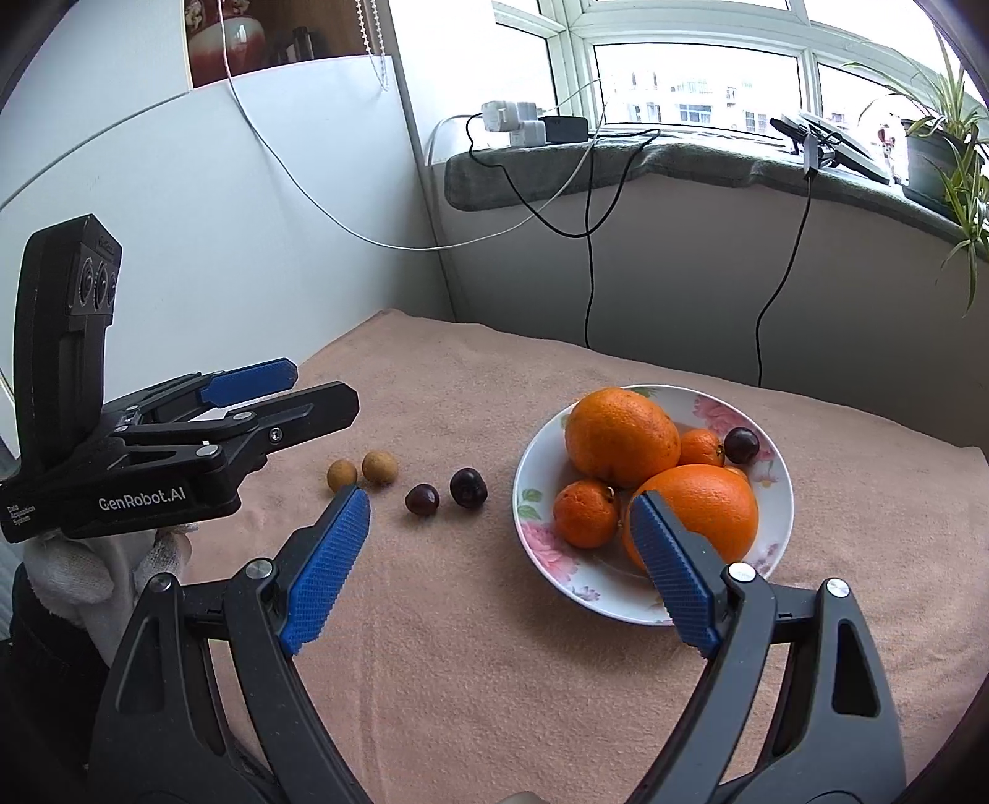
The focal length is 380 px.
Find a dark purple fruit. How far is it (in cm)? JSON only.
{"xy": [468, 490], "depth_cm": 24.8}
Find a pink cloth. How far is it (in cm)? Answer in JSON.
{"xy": [455, 676], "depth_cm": 16.2}
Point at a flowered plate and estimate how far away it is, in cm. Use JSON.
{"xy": [602, 579], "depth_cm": 18.1}
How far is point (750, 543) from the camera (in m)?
0.150
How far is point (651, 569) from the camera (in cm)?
9.2
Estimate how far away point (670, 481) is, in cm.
17.3
